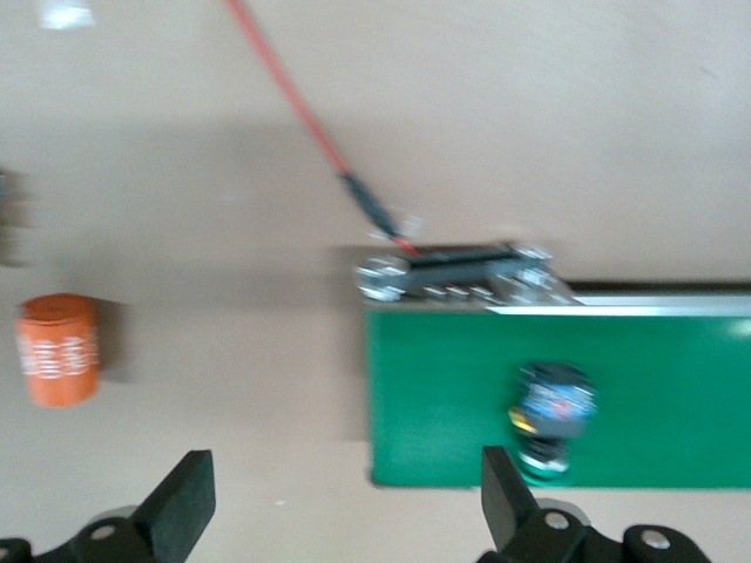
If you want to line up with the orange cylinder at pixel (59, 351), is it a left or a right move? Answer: Left.
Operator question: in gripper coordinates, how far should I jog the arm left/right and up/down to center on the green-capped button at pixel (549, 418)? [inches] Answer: Right: 4.9 in; down: 1.5 in.
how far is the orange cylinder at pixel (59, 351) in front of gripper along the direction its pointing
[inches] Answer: 6.8 in.
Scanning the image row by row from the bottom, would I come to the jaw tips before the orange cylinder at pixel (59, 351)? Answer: Yes.
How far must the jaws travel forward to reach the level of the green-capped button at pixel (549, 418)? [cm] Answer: 13.4 cm.
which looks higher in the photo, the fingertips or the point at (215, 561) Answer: The fingertips.
